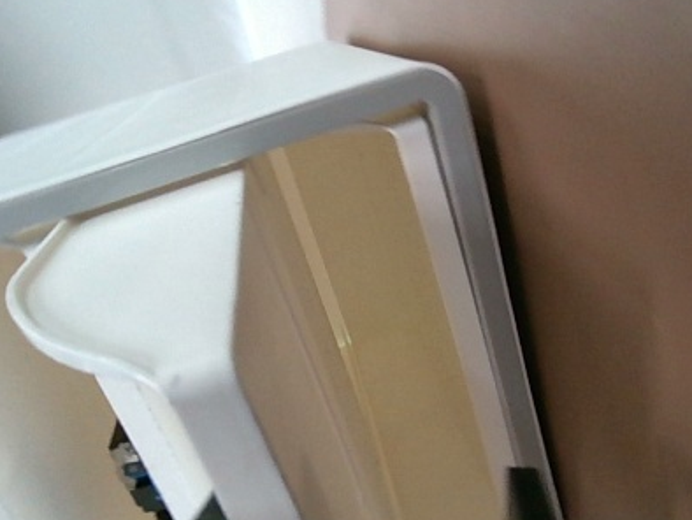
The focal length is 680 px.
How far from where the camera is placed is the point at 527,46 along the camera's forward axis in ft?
0.603

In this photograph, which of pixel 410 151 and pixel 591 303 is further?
pixel 410 151

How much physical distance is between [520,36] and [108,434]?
0.252 metres

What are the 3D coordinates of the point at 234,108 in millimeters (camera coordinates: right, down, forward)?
(-43, -59, 272)

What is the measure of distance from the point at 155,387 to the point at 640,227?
0.107 meters

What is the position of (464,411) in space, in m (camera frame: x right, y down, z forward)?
(0.053, 0.068, 0.300)

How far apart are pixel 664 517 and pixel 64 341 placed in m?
0.163

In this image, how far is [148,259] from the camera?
0.587 ft

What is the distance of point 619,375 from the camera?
189mm

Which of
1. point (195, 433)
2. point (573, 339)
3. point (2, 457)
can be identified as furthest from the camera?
point (2, 457)

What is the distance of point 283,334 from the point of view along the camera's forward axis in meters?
0.178

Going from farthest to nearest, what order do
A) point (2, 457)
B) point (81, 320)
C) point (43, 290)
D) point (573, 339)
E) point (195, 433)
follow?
point (2, 457) > point (573, 339) > point (43, 290) > point (81, 320) > point (195, 433)

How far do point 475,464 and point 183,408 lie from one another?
0.730 feet

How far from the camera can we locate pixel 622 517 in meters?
0.223

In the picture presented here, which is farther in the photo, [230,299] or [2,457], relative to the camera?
[2,457]

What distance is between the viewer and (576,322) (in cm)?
21.1

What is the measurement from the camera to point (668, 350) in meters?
0.152

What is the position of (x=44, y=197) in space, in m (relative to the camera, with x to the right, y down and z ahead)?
(-0.096, -0.020, 0.231)

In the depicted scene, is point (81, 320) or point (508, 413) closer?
point (81, 320)

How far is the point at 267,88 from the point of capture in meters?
0.302

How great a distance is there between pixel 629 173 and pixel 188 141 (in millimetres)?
145

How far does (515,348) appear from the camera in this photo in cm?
27.3

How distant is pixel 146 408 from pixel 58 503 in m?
0.067
